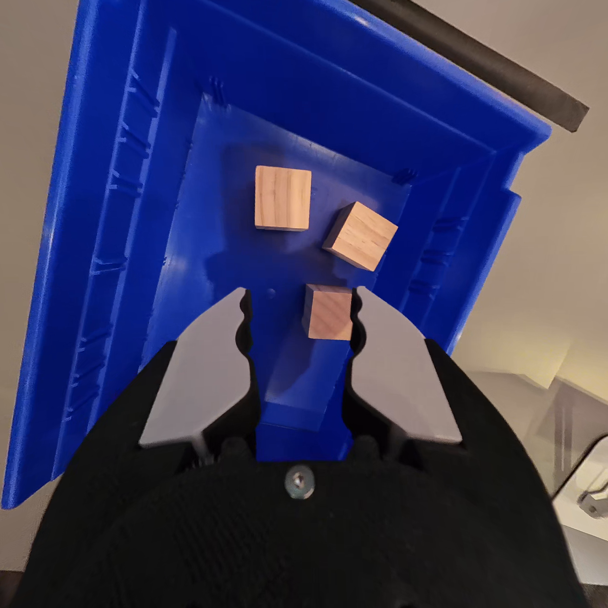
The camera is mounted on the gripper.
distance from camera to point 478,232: 15.3cm
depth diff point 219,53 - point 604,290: -17.2cm
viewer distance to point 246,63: 14.9cm
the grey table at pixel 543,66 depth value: 22.3cm
